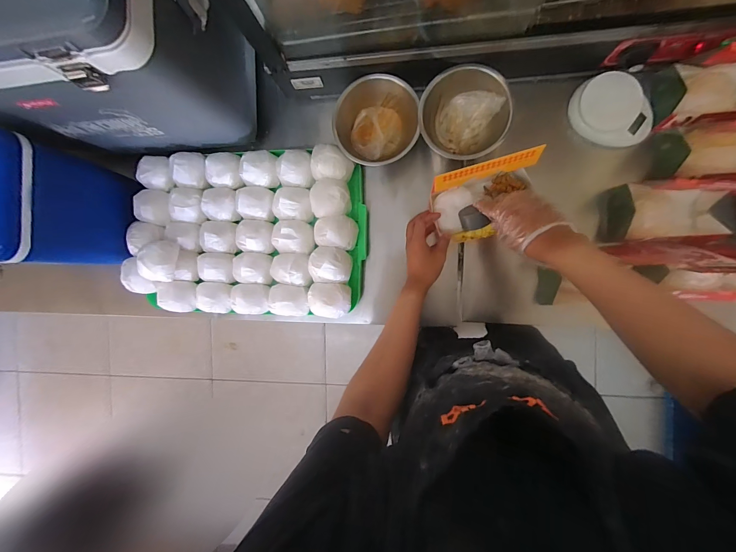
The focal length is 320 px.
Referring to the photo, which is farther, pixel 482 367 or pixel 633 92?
pixel 633 92

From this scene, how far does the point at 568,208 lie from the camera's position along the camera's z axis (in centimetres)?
84.3

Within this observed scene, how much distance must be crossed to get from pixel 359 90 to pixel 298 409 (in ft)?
4.91

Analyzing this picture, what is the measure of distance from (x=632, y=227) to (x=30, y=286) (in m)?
1.24

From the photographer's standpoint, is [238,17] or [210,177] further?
[210,177]

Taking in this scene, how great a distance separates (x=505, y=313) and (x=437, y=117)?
20.60 inches

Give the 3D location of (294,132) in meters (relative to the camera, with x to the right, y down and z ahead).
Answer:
(-0.180, -0.349, 0.768)

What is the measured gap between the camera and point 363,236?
680 mm

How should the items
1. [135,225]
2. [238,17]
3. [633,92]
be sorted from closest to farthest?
[238,17] → [633,92] → [135,225]

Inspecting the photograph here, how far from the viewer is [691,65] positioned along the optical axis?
587 mm

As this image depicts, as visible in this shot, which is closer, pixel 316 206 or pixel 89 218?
pixel 316 206

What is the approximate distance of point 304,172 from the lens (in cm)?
67.7

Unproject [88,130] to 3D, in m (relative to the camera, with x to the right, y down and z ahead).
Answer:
(-0.555, -0.290, 0.626)

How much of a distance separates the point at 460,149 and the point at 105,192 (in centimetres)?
90.8

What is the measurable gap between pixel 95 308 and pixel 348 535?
1030 millimetres

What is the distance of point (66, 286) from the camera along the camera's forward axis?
2.530 feet

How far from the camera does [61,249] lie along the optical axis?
0.67 metres

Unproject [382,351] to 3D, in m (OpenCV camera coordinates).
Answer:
(0.024, 0.122, 0.509)

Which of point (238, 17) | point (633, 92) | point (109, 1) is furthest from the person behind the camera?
point (633, 92)

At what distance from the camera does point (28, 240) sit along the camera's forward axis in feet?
1.87

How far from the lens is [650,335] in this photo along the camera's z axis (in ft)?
1.19

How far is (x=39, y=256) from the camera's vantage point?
0.61 meters

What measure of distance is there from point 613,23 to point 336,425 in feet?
2.58
